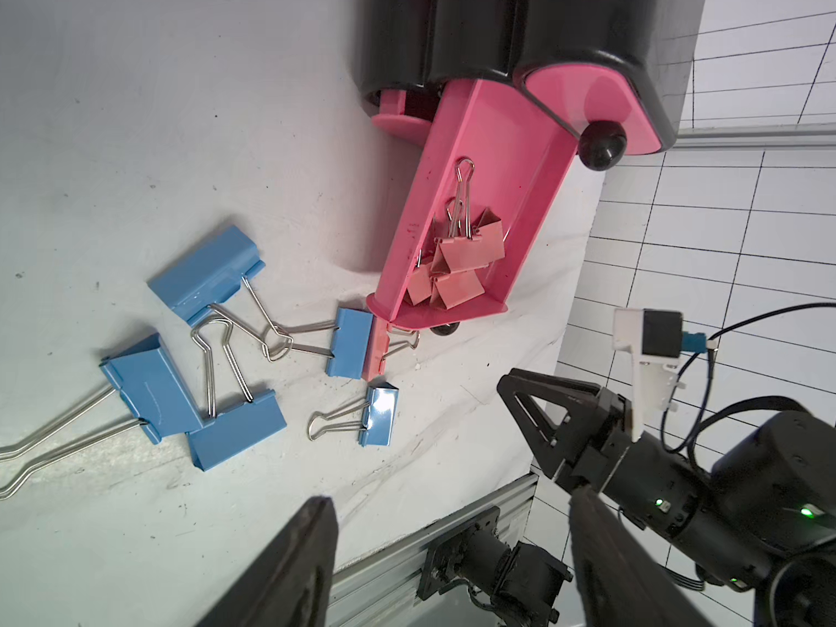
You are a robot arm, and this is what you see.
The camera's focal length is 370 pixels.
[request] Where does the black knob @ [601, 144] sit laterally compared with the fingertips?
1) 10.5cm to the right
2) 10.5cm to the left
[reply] 1
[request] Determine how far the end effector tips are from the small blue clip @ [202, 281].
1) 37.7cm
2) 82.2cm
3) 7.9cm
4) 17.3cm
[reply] 4
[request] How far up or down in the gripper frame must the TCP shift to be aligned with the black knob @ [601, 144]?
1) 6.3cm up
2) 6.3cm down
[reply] 1
